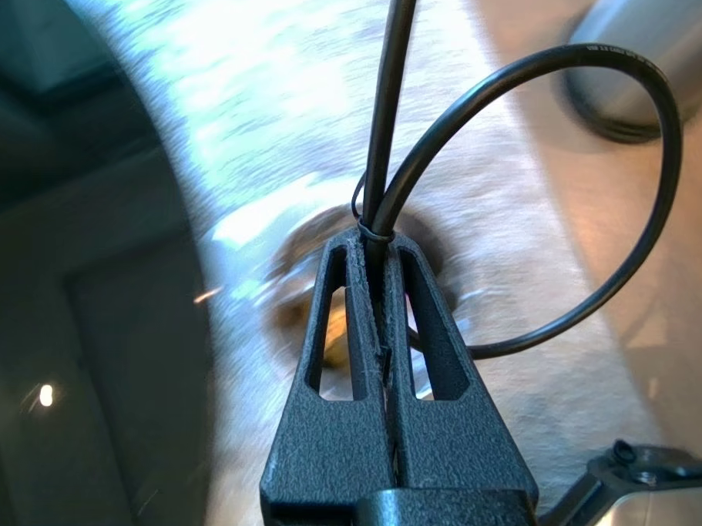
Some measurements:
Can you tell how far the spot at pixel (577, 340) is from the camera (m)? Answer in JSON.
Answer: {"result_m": 0.737}
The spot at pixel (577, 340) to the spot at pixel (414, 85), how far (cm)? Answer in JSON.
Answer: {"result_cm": 45.3}
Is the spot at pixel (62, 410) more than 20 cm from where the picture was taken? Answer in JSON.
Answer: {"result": true}
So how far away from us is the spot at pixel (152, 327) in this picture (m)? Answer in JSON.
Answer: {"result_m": 0.317}
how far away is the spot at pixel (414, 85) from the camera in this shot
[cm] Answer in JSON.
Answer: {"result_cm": 78.9}
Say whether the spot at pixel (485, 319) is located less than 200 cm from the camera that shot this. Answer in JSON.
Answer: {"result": true}
